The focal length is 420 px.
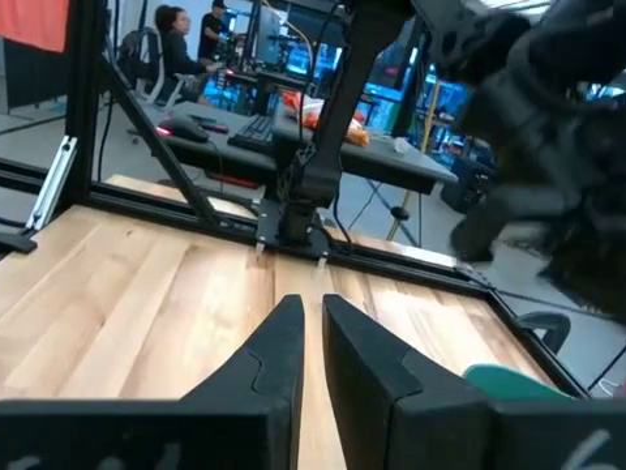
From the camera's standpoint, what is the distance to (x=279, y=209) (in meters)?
0.794

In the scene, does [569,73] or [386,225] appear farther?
[386,225]

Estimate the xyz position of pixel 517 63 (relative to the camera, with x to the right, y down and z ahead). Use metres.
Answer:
(0.130, -0.110, 0.281)

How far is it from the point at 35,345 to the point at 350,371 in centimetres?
39.5

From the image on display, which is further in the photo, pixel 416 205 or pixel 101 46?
pixel 416 205

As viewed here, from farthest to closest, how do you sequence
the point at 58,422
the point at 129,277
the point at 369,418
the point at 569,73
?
the point at 129,277
the point at 569,73
the point at 369,418
the point at 58,422

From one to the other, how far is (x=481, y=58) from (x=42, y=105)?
4.222m

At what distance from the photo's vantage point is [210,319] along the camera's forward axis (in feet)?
1.595

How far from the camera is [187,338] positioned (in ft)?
1.451

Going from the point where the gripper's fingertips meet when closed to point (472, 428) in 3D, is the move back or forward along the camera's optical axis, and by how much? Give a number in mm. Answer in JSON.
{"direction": "back", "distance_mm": 68}

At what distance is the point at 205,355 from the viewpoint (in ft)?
1.401

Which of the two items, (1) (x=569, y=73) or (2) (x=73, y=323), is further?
(2) (x=73, y=323)

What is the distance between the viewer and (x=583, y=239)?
0.247 metres

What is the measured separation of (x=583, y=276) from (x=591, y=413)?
0.253 metres

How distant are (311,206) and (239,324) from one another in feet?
0.887

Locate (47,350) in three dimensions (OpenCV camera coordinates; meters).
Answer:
(-0.244, 0.106, 0.364)

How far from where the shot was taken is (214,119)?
3.824 feet

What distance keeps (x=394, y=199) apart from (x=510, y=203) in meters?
1.211

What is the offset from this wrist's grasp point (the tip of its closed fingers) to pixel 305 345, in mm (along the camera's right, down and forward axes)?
(-10, 111, 388)

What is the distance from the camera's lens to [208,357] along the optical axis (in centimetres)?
42.8

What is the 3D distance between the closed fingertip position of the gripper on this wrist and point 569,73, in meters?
0.249

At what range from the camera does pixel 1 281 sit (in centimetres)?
42.8

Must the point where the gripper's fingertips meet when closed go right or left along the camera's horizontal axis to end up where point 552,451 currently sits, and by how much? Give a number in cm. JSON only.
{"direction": "right", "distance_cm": 1.9}

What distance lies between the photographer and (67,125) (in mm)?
591

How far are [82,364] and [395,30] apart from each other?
526 mm

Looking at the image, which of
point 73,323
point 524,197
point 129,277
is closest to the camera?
point 524,197

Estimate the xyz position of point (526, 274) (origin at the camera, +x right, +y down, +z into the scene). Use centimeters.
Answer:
(178.1, 33.5, 369.2)
